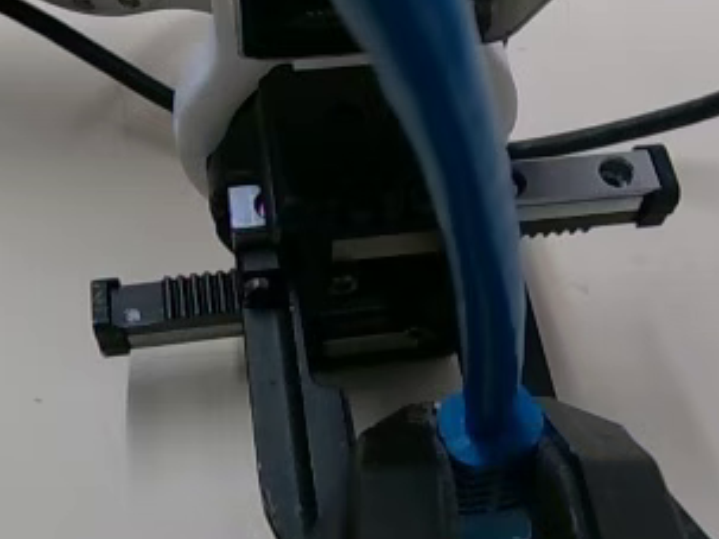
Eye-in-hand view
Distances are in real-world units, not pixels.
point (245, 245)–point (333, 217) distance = 1.7 centimeters.
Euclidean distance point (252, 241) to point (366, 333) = 2.6 centimeters.
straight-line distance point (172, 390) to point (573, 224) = 8.6 centimeters.
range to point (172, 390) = 19.0 centimeters.
